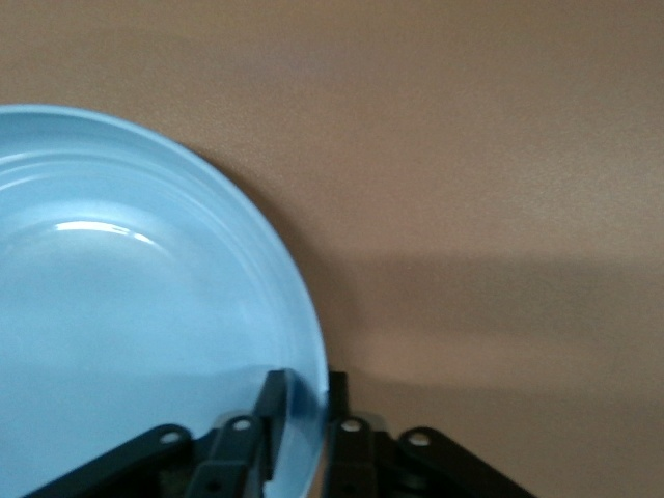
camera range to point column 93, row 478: 94 millimetres
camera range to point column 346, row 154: 157 millimetres
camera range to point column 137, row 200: 145 millimetres
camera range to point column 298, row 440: 143 millimetres
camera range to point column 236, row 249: 147 millimetres
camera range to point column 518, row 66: 154 millimetres
